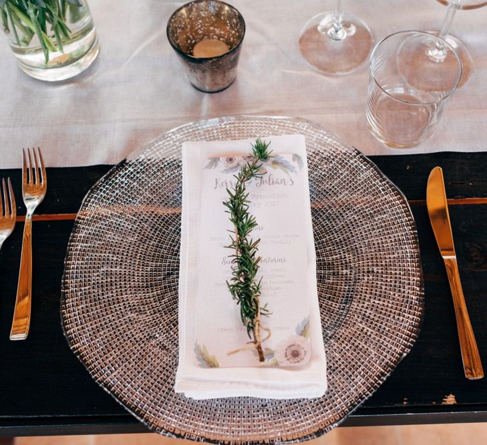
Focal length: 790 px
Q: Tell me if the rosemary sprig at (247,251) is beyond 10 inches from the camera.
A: yes
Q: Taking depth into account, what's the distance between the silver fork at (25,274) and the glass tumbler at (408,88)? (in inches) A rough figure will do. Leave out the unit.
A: 17
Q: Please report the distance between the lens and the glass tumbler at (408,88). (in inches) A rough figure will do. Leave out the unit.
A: 32
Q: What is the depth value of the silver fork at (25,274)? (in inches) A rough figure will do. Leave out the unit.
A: 28
